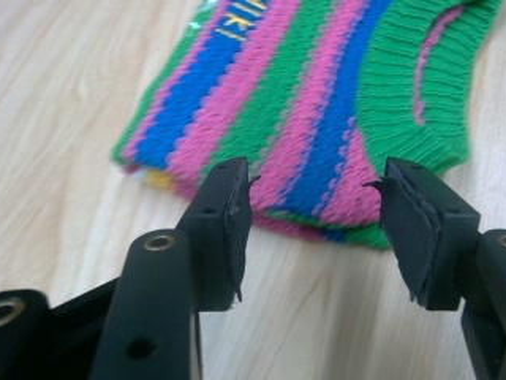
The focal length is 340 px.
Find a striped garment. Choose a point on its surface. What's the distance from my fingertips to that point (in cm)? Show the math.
Where the fingertips would meet: at (323, 209), depth ≈ 11.2 cm
Striped garment: at (313, 86), depth ≈ 15.0 cm
Ahead = object depth − fingertip depth = 15.0 − 11.2 = 3.8 cm
Right of the fingertips ≈ -0.1 cm
Down from the fingertips ≈ -5.2 cm
Straight-line distance = √(ahead² + right² + down²) = √(3.8² + (-0.1)² + (-5.2)²) = 6.4 cm
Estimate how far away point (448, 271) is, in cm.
7.7
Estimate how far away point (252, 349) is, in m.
0.121
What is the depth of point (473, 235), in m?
0.074
